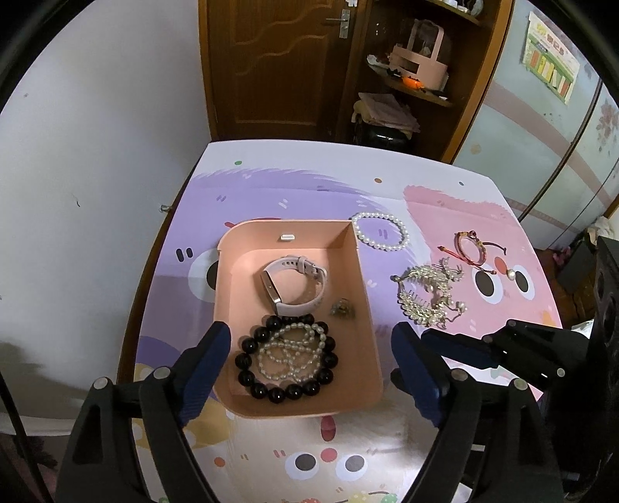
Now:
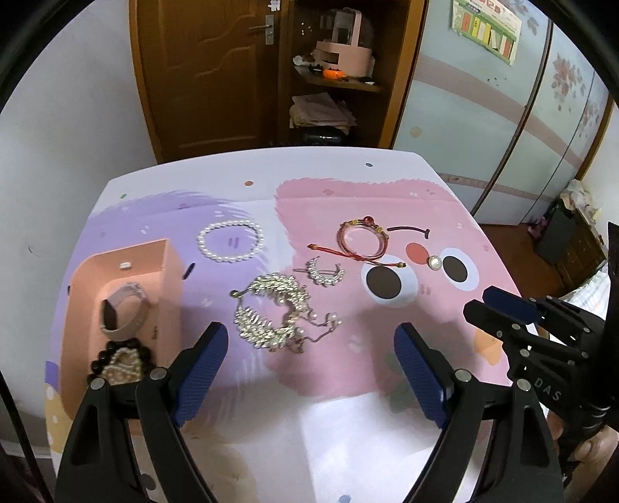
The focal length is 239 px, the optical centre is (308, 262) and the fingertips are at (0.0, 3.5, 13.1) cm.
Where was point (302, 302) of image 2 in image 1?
[447, 291]
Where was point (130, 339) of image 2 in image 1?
[306, 315]
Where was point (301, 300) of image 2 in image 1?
[447, 289]
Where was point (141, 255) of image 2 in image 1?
[310, 230]
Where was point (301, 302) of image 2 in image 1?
[447, 291]
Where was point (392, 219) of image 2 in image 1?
[484, 235]
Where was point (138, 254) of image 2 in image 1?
[308, 228]
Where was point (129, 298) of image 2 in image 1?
[285, 272]
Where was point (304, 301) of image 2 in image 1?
[448, 290]
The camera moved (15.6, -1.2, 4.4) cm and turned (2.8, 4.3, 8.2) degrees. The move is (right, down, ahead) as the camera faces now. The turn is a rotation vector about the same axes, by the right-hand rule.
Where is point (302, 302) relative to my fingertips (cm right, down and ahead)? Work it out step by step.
Match in image 1: (447, 291)
Lens distortion: too large to triangulate
Depth by eye: about 21.5 cm
Right of the camera = (x - centre x) * depth / focal length = (302 - 308) * 21.5 / 239 = -0.5 cm
Down from the camera = (y - centre y) * depth / focal length = (302 - 262) * 21.5 / 239 = 3.6 cm
From the fingertips = (right, down, depth) - fingertips = (-0.5, 3.6, 21.5) - (0.0, 3.5, 13.1) = (-0.5, 0.1, 8.4) cm
Would the fingertips close on that exact spot? no
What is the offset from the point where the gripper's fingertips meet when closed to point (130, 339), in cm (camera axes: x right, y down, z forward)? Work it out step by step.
Match in image 1: (306, 315)
Lens distortion: too large to triangulate
Depth by eye: about 16.9 cm
Right of the camera: about -16.5 cm
Down from the camera: about 7.2 cm
From the fingertips = (right, down, depth) - fingertips = (-16.5, 7.2, 16.9) - (0.0, 3.5, 13.1) = (-16.5, 3.7, 3.8) cm
Would the fingertips close on that exact spot? no
